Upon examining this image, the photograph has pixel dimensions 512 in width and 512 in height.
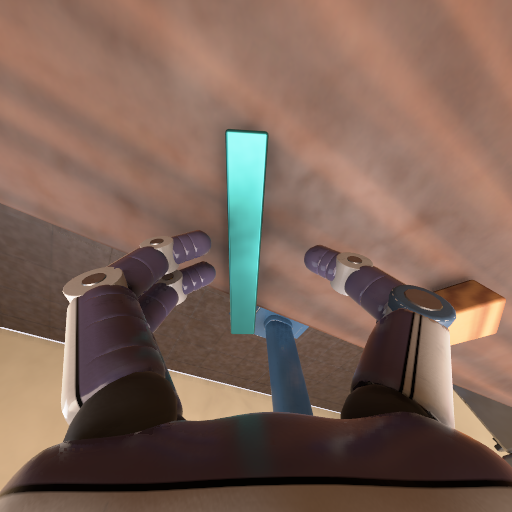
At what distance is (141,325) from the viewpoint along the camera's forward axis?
0.177 feet

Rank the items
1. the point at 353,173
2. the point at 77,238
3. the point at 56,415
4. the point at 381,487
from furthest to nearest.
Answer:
the point at 56,415 → the point at 77,238 → the point at 353,173 → the point at 381,487

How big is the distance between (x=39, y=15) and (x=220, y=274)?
0.17 meters

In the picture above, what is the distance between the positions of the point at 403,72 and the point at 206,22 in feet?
0.34

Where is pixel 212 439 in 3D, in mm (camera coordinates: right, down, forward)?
(-7, 29, 29)

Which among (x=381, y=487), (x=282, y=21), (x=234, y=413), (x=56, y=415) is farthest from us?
(x=234, y=413)

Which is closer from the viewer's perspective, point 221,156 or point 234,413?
point 221,156

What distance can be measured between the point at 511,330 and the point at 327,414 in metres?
2.97

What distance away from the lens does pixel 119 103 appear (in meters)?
0.10

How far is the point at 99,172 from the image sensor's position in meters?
0.12

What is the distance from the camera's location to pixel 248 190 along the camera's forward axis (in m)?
0.11

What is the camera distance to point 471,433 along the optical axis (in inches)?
59.75

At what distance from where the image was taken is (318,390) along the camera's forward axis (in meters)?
2.12

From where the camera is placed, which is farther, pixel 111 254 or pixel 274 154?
pixel 111 254

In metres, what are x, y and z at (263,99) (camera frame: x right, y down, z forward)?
(0.004, -0.088, 0.102)

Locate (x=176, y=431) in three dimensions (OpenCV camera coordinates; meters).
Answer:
(-0.014, 0.030, 0.032)

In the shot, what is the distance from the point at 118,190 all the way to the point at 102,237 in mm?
43

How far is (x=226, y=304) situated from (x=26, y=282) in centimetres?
137.3

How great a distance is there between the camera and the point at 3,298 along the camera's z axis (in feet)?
4.33

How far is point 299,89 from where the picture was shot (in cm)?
10.1

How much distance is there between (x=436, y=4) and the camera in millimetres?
86

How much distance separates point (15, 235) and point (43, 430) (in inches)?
50.59
